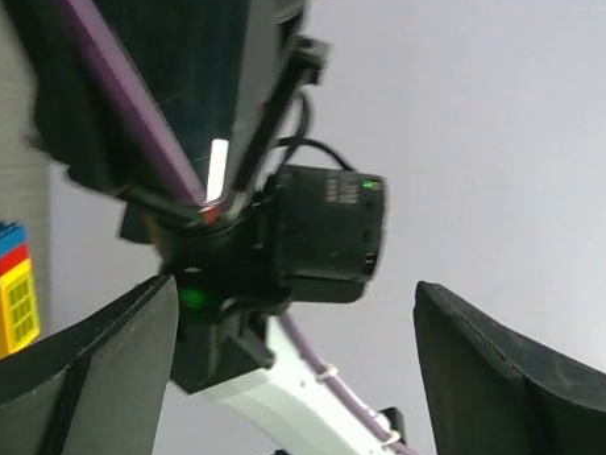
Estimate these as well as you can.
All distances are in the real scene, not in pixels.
The distance from the spot at x=133, y=75 to the spot at x=535, y=114 is 78.1 cm.
Straight-line distance, the spot at x=103, y=66 to the spot at x=323, y=344: 75.7 cm.
As for the spot at x=575, y=73 and the spot at x=133, y=75, the farther away is the spot at x=575, y=73.
The camera is separated from the spot at x=323, y=344 by 83.5 cm.
Looking at the spot at x=103, y=66 and the spot at x=582, y=16, the one further back is the spot at x=582, y=16.
The picture puts the spot at x=535, y=114 at a depth of 79.5 cm.
The scene depth at the spot at x=577, y=70 is 78.8 cm.
